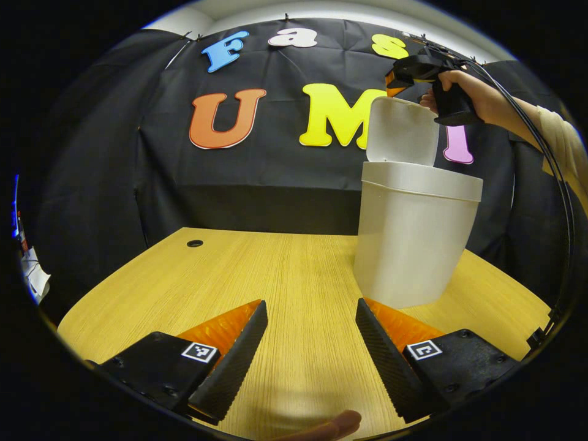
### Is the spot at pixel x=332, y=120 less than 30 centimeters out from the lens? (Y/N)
N

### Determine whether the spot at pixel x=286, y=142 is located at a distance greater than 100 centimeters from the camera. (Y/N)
N

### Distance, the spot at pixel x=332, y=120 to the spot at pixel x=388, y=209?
47.5 centimeters

